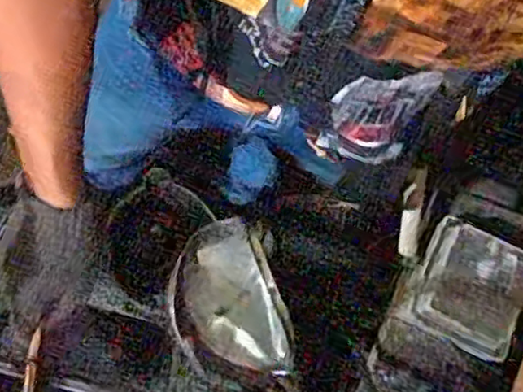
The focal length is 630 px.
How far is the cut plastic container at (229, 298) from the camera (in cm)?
59.6
